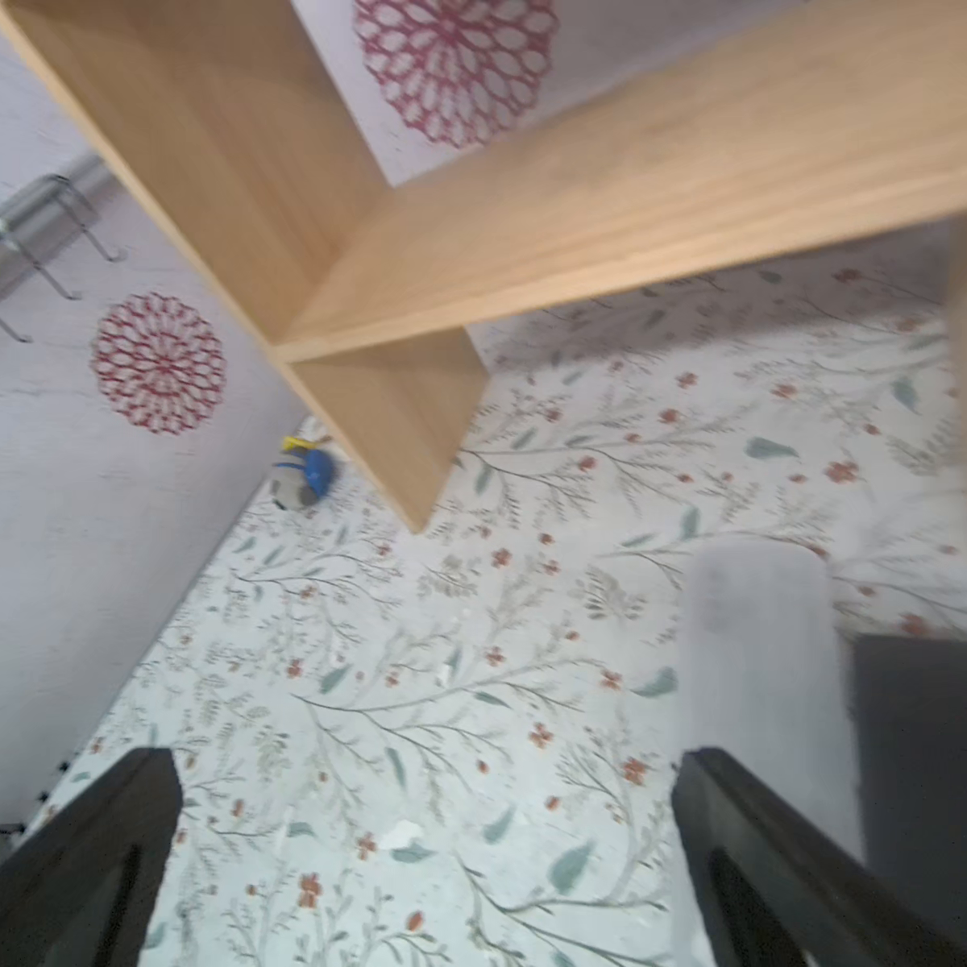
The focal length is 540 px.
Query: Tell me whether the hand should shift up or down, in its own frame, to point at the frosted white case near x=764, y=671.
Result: Down.
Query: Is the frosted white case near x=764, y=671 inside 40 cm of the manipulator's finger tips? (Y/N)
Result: Y.
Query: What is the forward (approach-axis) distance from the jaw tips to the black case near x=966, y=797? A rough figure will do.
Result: 8 cm.
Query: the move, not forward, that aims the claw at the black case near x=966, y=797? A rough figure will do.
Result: 22 cm right, 12 cm down.
